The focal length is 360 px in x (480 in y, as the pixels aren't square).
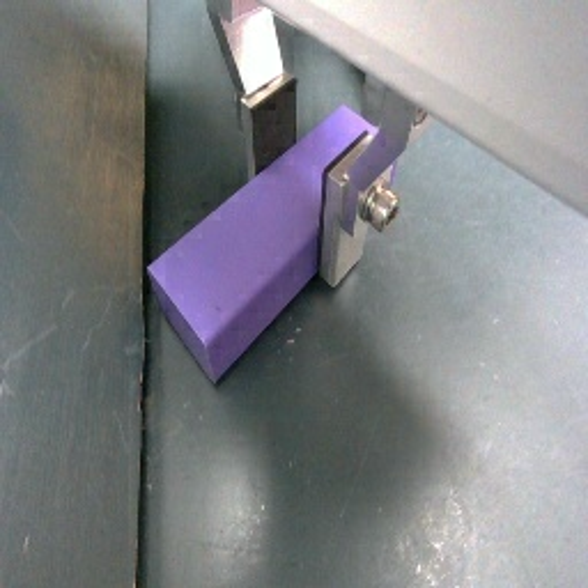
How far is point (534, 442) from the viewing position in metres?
0.12

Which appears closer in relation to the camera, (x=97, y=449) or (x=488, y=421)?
(x=97, y=449)

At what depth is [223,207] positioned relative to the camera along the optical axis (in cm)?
14.1

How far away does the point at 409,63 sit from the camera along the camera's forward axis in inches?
2.67

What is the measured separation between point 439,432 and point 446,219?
0.251ft

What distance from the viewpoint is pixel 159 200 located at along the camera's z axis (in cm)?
16.0

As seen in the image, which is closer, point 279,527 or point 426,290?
point 279,527

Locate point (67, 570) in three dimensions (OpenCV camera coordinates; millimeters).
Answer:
(-49, 46, 79)

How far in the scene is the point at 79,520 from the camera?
0.09m

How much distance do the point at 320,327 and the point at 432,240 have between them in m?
0.06

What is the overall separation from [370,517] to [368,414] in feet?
0.08

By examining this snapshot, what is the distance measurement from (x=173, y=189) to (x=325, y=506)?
0.390 feet

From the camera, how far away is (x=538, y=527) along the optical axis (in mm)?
107

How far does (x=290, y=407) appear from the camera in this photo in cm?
12.1

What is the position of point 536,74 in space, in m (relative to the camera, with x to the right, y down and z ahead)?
(0.038, -0.025, 0.055)

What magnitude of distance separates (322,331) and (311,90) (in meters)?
0.12

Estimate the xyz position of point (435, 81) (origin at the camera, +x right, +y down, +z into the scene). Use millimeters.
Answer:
(27, -29, 66)

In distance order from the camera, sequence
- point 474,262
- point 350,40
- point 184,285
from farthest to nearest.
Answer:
point 474,262 > point 184,285 > point 350,40

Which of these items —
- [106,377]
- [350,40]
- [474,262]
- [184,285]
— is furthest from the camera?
[474,262]

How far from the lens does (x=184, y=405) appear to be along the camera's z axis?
0.12 meters

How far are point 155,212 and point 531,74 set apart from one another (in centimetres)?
14.0

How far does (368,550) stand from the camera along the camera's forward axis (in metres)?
0.10
